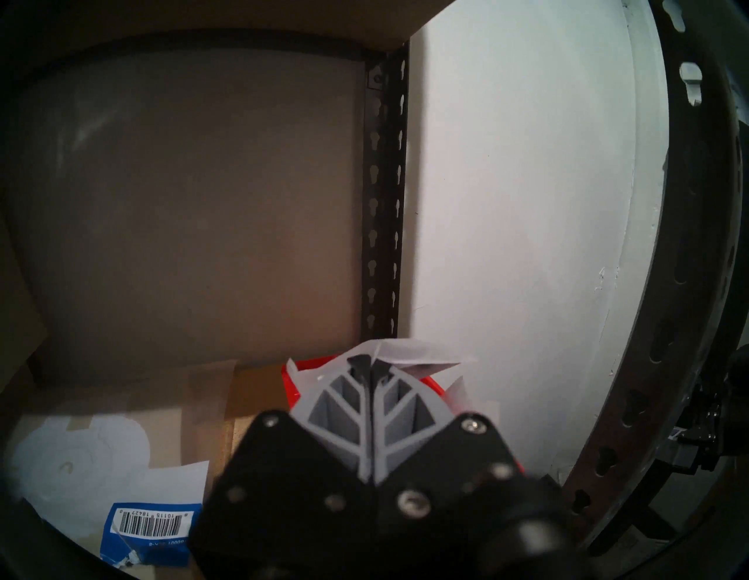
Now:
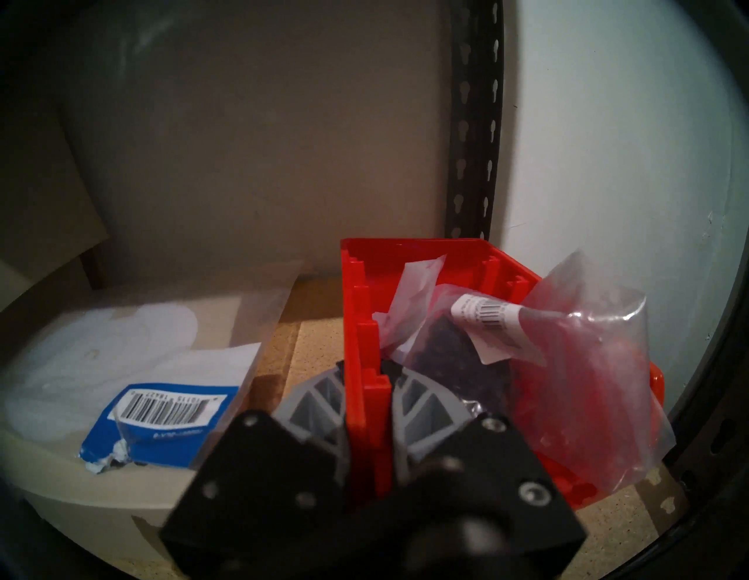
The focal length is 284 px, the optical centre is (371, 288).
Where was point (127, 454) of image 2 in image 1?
[139, 560]
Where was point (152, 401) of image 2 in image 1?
[139, 518]
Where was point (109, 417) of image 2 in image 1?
[111, 531]
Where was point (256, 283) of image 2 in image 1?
[194, 391]
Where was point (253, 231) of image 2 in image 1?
[185, 327]
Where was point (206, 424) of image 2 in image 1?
[186, 535]
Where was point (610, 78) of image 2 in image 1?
[502, 178]
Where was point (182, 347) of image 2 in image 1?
[143, 464]
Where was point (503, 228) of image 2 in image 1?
[412, 311]
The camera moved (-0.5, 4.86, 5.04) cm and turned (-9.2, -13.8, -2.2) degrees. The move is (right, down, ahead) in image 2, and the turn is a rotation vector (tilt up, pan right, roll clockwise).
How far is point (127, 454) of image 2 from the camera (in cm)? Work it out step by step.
Same point in image 1: (139, 560)
Lens distortion: too large to triangulate
Depth ≈ 7.6 cm
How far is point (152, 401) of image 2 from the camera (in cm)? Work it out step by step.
Same point in image 1: (139, 518)
Lens distortion: too large to triangulate
Depth ≈ 10.1 cm
